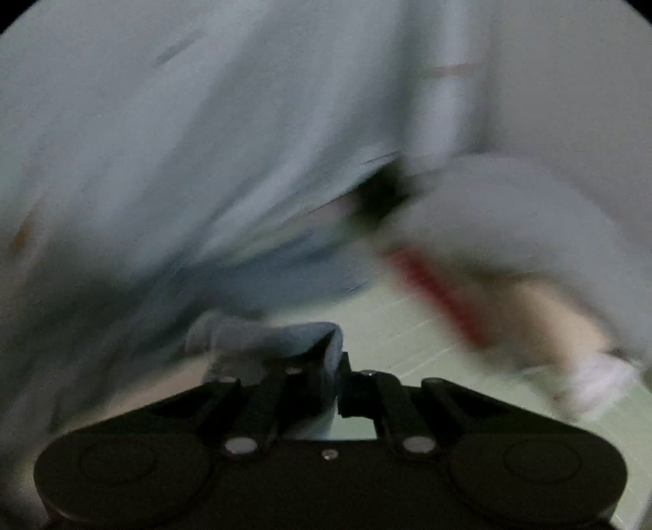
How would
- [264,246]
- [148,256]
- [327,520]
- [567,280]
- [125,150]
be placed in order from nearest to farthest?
[327,520]
[567,280]
[125,150]
[148,256]
[264,246]

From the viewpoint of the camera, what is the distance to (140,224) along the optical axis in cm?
34.5

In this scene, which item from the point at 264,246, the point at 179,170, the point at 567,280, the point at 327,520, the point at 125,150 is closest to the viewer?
the point at 327,520

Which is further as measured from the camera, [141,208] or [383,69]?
[383,69]

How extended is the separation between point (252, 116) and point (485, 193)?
11.54 inches

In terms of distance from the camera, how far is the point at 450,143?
0.436m

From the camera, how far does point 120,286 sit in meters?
0.372

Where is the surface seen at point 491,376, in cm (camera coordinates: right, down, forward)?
(17.6, 10.4, 29.2)

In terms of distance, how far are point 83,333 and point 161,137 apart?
29.0 cm

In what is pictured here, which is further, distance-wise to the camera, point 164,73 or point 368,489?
point 164,73

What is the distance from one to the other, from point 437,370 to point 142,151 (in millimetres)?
418

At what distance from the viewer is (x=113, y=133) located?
0.796ft

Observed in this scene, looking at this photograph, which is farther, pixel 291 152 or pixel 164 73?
pixel 291 152

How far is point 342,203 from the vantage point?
0.575 m

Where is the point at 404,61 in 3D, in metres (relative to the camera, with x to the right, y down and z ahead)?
(0.115, -0.356, 0.384)

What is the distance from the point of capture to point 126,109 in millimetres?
235

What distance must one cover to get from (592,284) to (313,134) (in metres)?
0.409

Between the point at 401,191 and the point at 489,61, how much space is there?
0.309 m

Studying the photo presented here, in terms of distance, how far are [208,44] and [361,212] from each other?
1.387 ft

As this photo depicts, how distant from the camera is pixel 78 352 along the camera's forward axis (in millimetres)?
293

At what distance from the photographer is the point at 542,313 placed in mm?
223

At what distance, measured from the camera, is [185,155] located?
12.54 inches

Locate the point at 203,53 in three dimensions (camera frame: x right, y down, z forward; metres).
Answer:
(-0.145, -0.257, 0.245)
